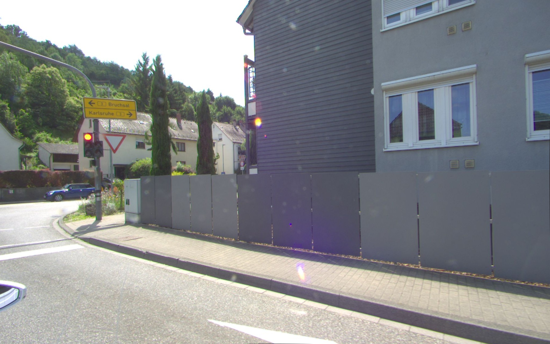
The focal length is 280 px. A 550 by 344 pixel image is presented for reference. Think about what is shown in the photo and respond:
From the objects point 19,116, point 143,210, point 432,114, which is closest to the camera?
point 432,114

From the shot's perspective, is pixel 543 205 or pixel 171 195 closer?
pixel 543 205

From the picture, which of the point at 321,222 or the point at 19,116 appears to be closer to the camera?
the point at 321,222

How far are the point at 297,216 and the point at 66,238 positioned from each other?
6.29 meters

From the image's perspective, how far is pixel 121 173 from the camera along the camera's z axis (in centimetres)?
3597

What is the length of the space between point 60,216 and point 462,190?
48.0 feet

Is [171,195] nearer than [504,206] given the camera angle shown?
No

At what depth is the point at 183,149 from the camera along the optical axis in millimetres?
43420

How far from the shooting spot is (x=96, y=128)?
36963 mm

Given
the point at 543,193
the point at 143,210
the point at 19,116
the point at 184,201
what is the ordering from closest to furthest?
the point at 543,193 → the point at 184,201 → the point at 143,210 → the point at 19,116

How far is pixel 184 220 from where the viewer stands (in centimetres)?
746

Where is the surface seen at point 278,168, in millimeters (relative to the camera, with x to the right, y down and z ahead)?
(112, -267, 9487)

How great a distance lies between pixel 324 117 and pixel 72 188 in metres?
24.0

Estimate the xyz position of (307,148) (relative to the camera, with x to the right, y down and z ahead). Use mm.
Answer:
(1022, -867, 8886)

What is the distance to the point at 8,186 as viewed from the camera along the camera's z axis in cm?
2338

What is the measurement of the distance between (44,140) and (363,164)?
2328 inches

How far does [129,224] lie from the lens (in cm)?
892

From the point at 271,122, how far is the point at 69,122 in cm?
6672

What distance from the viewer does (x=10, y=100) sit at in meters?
50.1

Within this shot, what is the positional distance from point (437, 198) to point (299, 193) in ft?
7.59

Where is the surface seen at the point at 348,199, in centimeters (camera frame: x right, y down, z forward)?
(128, 37, 492)

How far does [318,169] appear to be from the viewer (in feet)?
28.5

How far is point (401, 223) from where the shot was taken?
446cm
